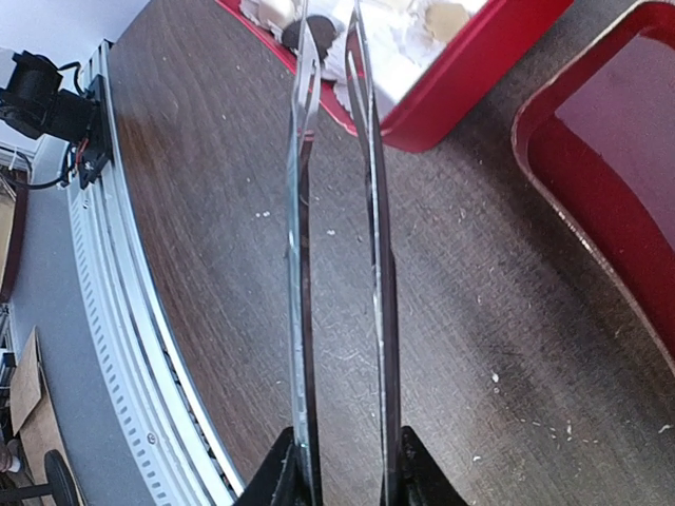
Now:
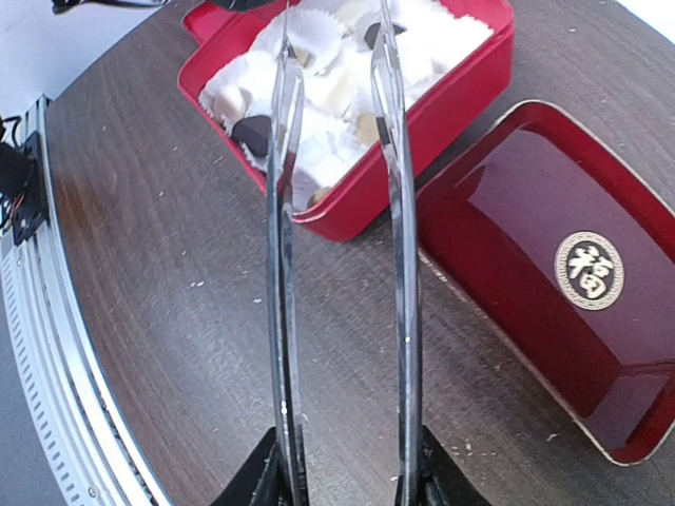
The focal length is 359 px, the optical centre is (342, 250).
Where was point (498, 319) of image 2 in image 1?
[623, 271]
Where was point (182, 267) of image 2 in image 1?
[247, 195]
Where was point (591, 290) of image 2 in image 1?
out of view
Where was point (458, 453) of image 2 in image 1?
[554, 437]
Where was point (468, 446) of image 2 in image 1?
[569, 429]
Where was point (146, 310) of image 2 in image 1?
[208, 246]
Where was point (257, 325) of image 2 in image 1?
[330, 261]
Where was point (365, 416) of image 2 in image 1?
[452, 381]
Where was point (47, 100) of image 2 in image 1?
[109, 44]
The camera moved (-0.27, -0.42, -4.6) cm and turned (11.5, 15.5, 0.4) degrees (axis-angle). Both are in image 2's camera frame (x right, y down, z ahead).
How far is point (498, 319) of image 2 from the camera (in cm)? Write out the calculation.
Match in image 1: (623, 271)
Lens distortion: too large to triangulate
Estimated depth ≈ 20.9 cm
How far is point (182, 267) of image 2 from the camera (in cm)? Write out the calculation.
Match in image 1: (247, 195)
Lens distortion: too large to triangulate
Estimated depth ≈ 26.3 cm
